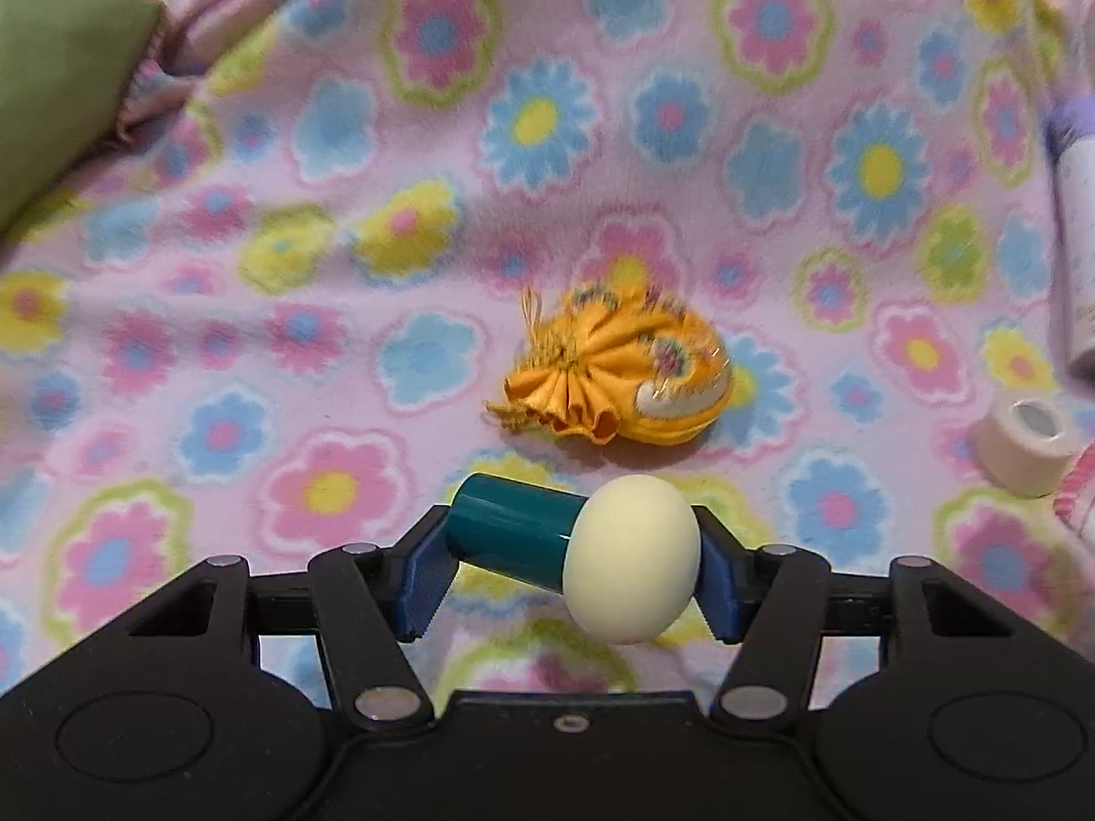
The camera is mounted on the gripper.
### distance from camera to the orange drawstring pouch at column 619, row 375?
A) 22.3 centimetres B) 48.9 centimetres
A

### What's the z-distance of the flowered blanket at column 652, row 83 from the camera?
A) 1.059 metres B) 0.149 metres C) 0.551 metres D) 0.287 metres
D

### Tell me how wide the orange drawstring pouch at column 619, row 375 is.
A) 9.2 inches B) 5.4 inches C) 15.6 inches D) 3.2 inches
D

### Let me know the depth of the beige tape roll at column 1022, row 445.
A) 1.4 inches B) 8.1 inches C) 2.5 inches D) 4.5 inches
B

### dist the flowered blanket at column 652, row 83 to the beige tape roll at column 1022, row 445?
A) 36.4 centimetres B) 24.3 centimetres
B

